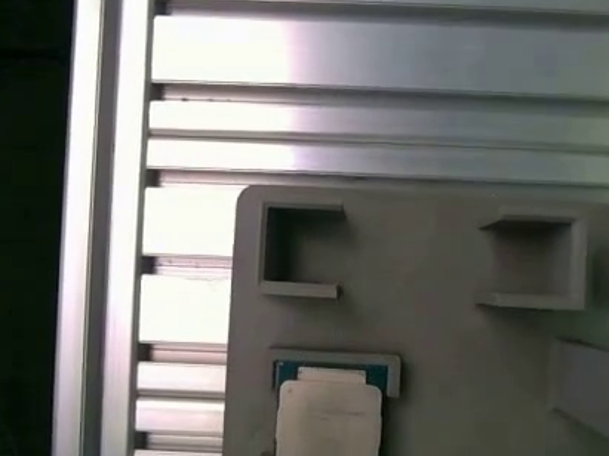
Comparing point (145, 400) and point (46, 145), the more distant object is point (46, 145).
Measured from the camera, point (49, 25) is 115 centimetres away.
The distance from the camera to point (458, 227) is 26 centimetres.
